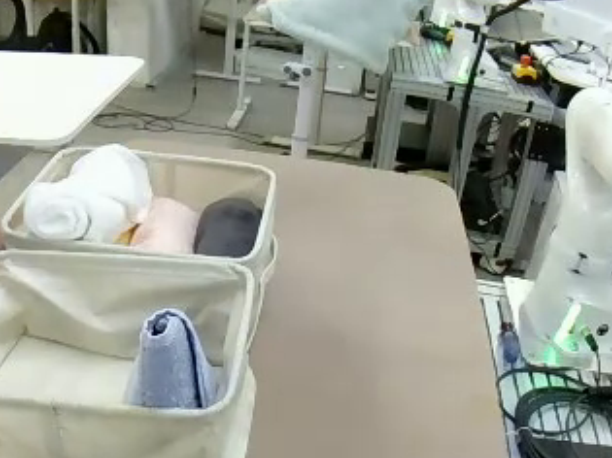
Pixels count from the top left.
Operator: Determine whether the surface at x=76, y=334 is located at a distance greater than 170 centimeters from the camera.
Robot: No.
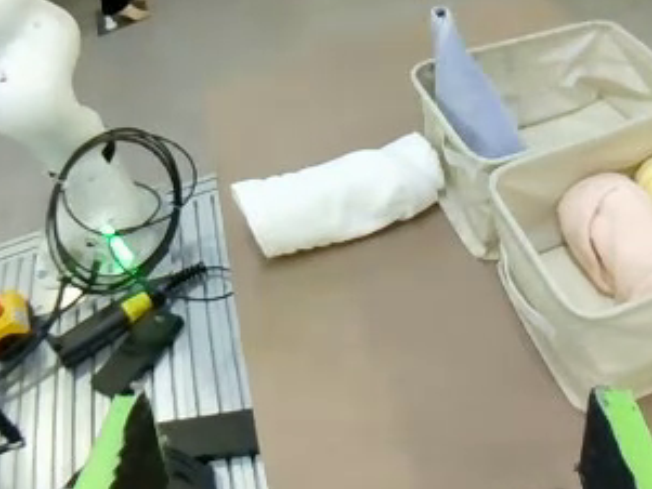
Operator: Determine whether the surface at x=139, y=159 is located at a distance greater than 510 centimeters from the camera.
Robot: No.
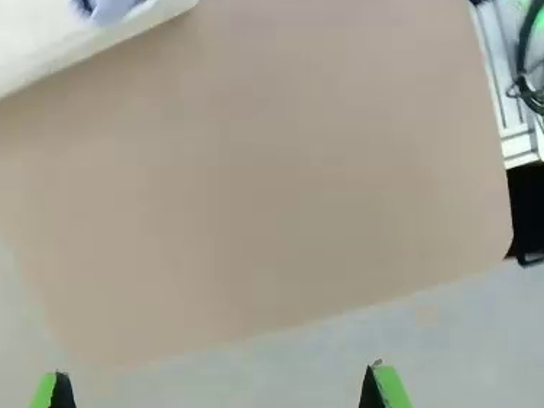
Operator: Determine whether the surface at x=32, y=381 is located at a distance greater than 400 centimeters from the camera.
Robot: No.
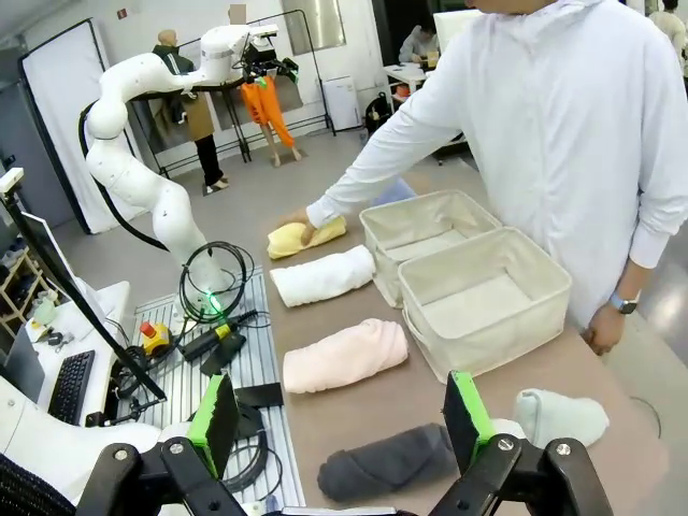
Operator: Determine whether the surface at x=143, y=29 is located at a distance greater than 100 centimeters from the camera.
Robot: Yes.
